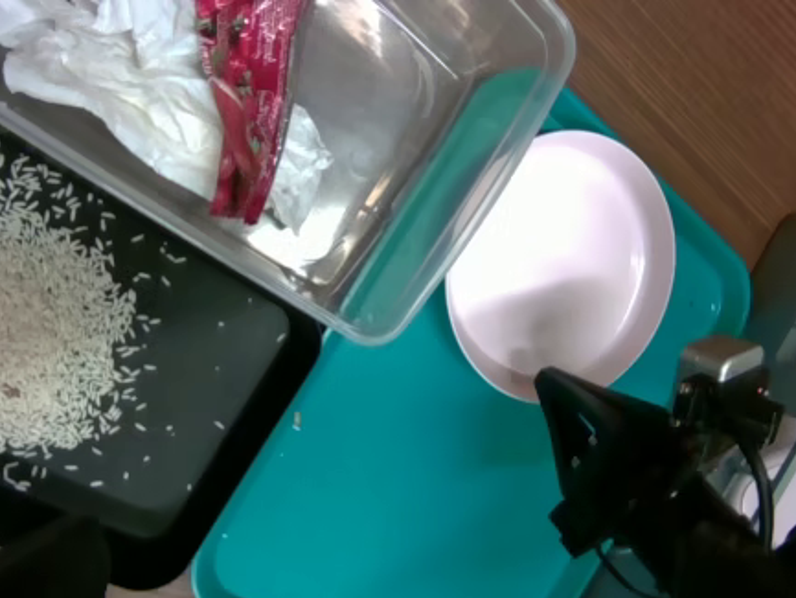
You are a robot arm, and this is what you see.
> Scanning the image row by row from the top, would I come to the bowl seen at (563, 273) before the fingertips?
yes
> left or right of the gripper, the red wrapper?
left
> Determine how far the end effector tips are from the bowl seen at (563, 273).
360 millimetres
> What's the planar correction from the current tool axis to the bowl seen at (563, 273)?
119 millimetres to the right / 77 millimetres down
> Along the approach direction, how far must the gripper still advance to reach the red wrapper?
248 millimetres
